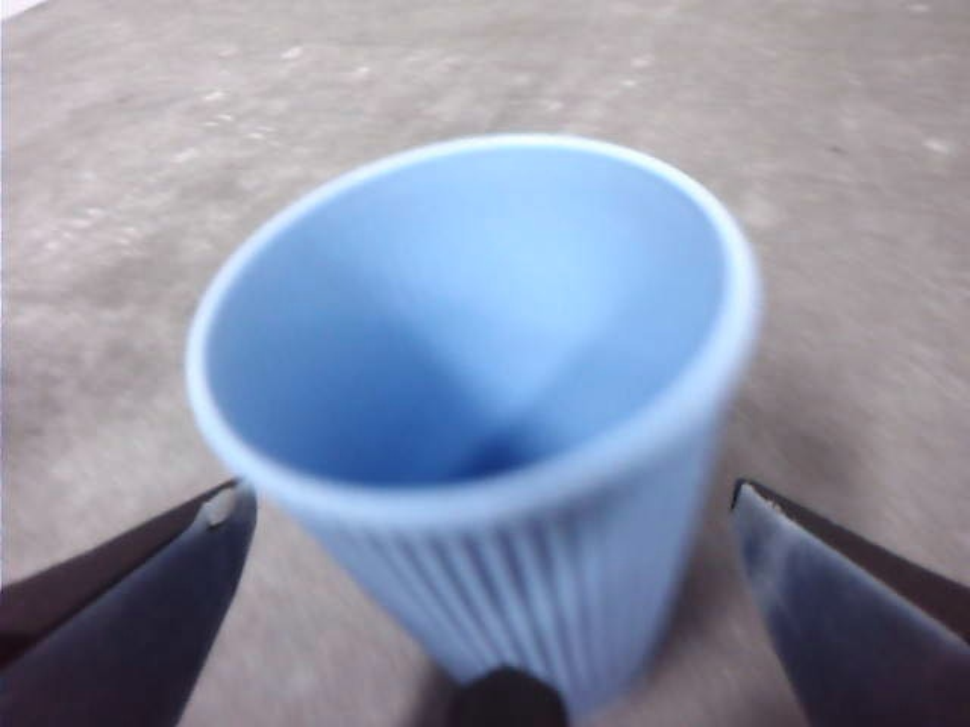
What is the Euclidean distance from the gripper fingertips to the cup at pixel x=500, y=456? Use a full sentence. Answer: The separation between the fingertips and the cup at pixel x=500, y=456 measures 0.9 in.
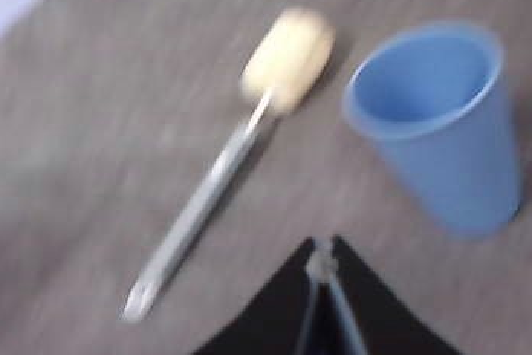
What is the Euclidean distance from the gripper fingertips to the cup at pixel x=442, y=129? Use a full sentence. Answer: The separation between the fingertips and the cup at pixel x=442, y=129 measures 7.9 in.
